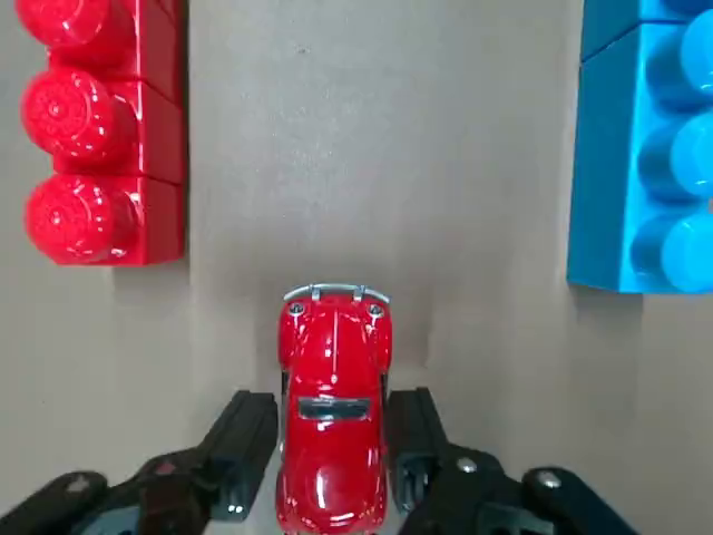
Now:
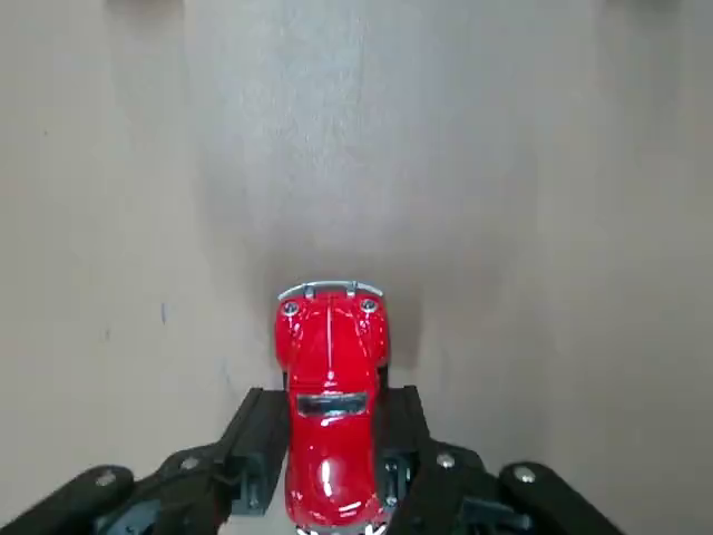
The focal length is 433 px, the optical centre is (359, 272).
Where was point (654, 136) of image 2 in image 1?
[610, 434]
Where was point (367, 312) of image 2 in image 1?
moved
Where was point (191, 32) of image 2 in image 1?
[193, 322]
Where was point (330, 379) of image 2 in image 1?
moved
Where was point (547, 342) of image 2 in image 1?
out of view
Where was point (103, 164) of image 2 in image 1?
[97, 434]
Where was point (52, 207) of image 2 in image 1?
[41, 472]
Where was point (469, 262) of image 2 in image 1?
out of view
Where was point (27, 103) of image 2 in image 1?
[26, 375]
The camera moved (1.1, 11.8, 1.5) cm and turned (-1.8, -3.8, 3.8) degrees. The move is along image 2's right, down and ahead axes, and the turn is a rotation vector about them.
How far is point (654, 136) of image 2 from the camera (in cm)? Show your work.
Match in image 1: (610, 434)
Lens distortion: small
With the camera's turn undone = (610, 434) rotated by (1.8, 3.8, -3.8) degrees = (657, 407)
Parallax in y = 407 − 136 = 271 px
Pixels from centre = 407 − 272 = 135 px
Depth = (focal length × move down − pixels from centre × move ahead) / parallax = (433 × 11.8 − 135 × 1.5) / 271 = (5109.4 − 202.5) / 271 = 4906.9 / 271 = 18.1 cm
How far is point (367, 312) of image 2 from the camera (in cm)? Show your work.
Match in image 1: it moved, so can't triangulate
Estimated depth ≈ 14.7 cm
